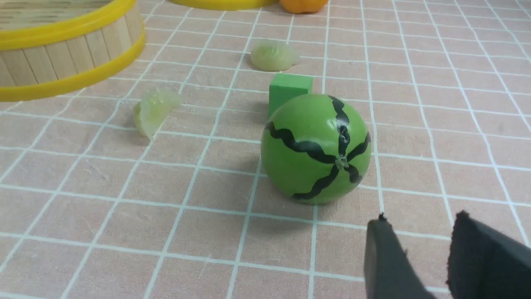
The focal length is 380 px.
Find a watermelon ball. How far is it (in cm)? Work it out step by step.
Location: (316, 136)
Endpoints: (268, 123), (364, 174)
Size in the image = √((364 − 268)² + (174 − 123)²) = 109 px
Actual size ≈ 7.3 cm
Distance = focal length × actual size ÷ size in the image = 380 × 7.3 ÷ 109 = 25.4 cm
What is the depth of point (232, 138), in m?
0.338
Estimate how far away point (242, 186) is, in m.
0.295
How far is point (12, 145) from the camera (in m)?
0.325
